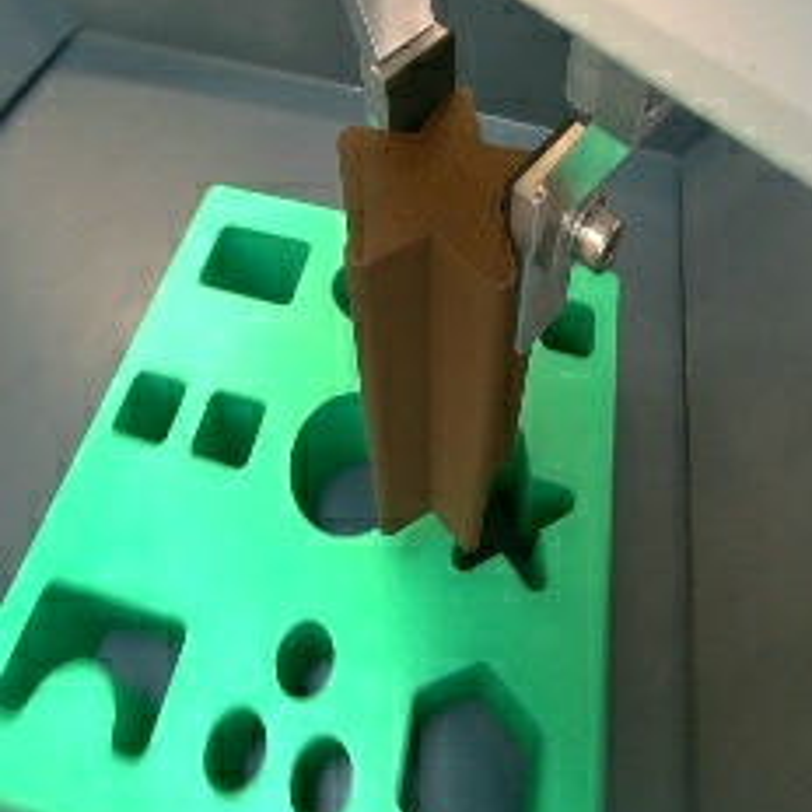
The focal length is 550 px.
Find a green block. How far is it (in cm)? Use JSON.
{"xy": [295, 652], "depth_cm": 21.6}
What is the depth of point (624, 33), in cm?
7.4
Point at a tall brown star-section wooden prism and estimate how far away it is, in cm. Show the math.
Location: (432, 271)
Edge pixels: (355, 322), (509, 322)
Size in pixels = 509 - 355 = 154 px
True size ~ 3.4 cm
Distance from the camera = focal length * true size / size in pixels = 550 * 3.4 / 154 = 12.1 cm
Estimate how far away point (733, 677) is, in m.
0.23
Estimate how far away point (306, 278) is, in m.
0.28
